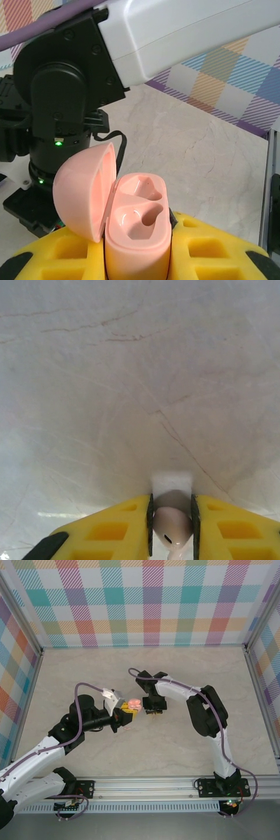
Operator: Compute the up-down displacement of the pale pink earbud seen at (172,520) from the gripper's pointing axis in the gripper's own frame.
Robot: Down: 0.1 cm
